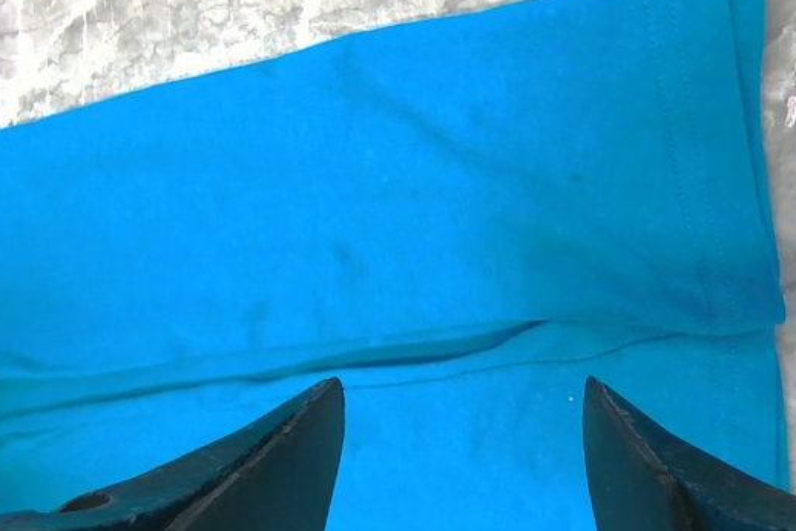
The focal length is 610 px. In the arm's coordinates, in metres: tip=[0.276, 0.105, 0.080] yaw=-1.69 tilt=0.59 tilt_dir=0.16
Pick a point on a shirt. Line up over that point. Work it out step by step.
Shirt: pixel (483, 249)
Going straight down, the gripper lands at: (504, 314)
Error right in the image: about -0.008 m
Error up in the image: about 0.023 m
Image right, in the arm's axes = (cos(yaw), sin(yaw)) = (cos(-1.69), sin(-1.69)) = (-0.119, -0.993)
Image up, in the arm's axes = (-sin(yaw), cos(yaw)) = (0.993, -0.119)
Move = error right * image right + error up * image up = -0.008 * (-0.119, -0.993) + 0.023 * (0.993, -0.119) = (0.024, 0.005) m
Target = tip + move = (0.276, 0.105) + (0.024, 0.005) = (0.300, 0.110) m
Distance to move = sqrt(0.024^2 + 0.005^2) = 0.025 m
Already lined up (within 0.02 m)? 0.025 >= 0.02, so no
